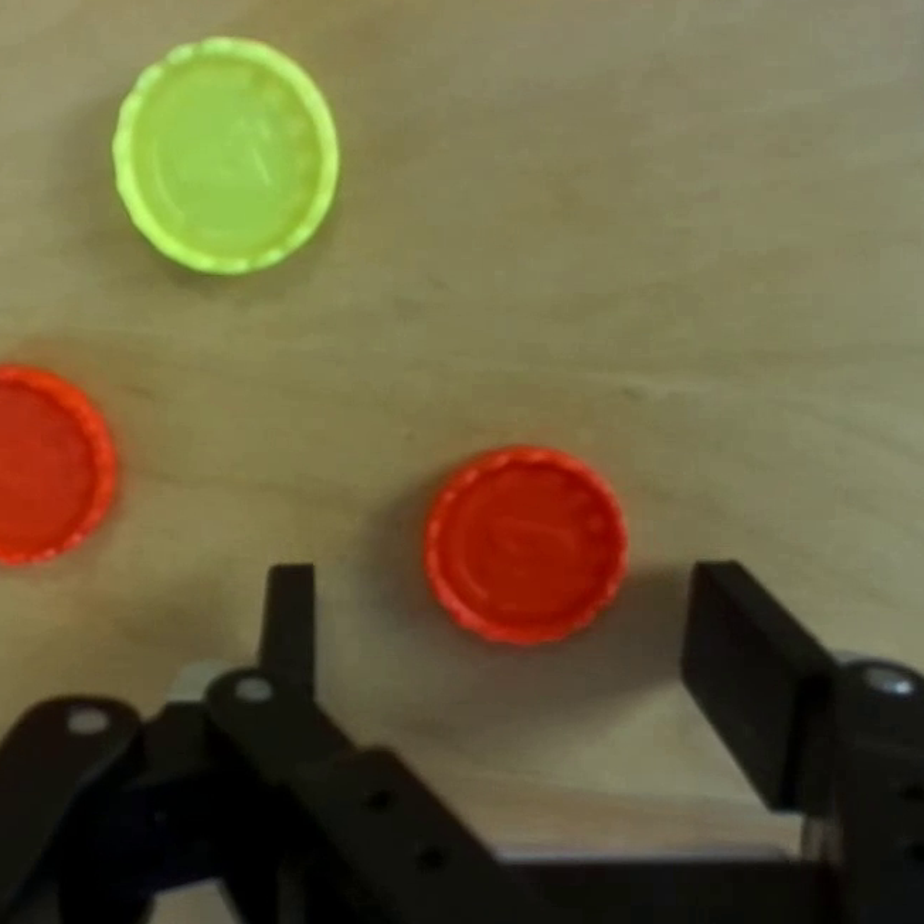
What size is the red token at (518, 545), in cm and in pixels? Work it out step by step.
Actual size ≈ 3.2 cm
Edge pixels: (423, 539), (628, 553)
Apparent size = √((628 - 423)² + (553 - 539)²) = 205 px
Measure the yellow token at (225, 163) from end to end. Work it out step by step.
Actual size ≈ 3.3 cm
Edge pixels: (225, 37), (225, 275)
Apparent size = 275 - 37 = 238 px
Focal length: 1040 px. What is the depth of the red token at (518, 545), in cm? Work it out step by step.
Distance = focal length × actual size / apparent size = 1040 × 3.2 / 205 = 16.2 cm
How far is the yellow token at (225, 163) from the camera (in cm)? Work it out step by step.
Distance = focal length × actual size / apparent size = 1040 × 3.3 / 238 = 14.4 cm
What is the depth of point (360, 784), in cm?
9.7
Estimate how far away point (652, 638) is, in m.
0.173
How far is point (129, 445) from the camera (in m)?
0.169
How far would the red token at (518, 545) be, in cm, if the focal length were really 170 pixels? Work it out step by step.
Distance = focal length × actual size / apparent size = 170 × 3.2 / 205 = 2.7 cm
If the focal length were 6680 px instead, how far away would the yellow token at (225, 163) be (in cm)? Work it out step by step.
Distance = focal length × actual size / apparent size = 6680 × 3.3 / 238 = 92.6 cm
